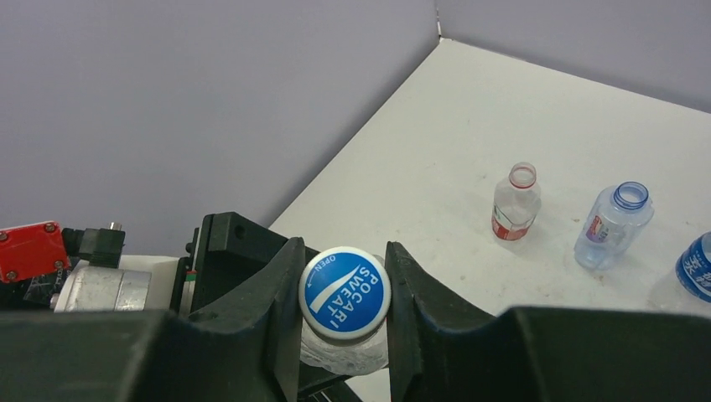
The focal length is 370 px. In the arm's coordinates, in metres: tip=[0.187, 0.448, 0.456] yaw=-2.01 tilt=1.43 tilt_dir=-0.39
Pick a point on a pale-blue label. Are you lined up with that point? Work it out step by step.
Pale-blue label: at (614, 226)
Where the gripper would land if it went straight down: (449, 370)
Error right in the image ≈ 0.216 m
Error up in the image ≈ 0.127 m
Image right, in the arm's axes = (cos(yaw), sin(yaw)) = (cos(-2.01), sin(-2.01)) = (-0.425, -0.905)
Image up, in the arm's axes = (-sin(yaw), cos(yaw)) = (0.905, -0.425)
Move = error right × image right + error up × image up = 0.216 × (-0.425, -0.905) + 0.127 × (0.905, -0.425) = (0.023, -0.249) m
Goal = tip + move = (0.187, 0.448) + (0.023, -0.249) = (0.210, 0.199) m
Distance to move = √(0.023² + (-0.249)²) = 0.250 m
Lined up (within 0.02 m)? 0.250 ≥ 0.02, so no
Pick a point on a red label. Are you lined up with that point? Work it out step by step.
Red label: at (511, 229)
Where the gripper would land if it went straight down: (449, 370)
Error right in the image ≈ 0.116 m
Error up in the image ≈ 0.176 m
Image right, in the arm's axes = (cos(yaw), sin(yaw)) = (cos(-2.01), sin(-2.01)) = (-0.425, -0.905)
Image up, in the arm's axes = (-sin(yaw), cos(yaw)) = (0.905, -0.425)
Move = error right × image right + error up × image up = 0.116 × (-0.425, -0.905) + 0.176 × (0.905, -0.425) = (0.110, -0.180) m
Goal = tip + move = (0.187, 0.448) + (0.110, -0.180) = (0.297, 0.268) m
Distance to move = √(0.110² + (-0.180)²) = 0.211 m
Lined up (within 0.02 m)? 0.211 ≥ 0.02, so no
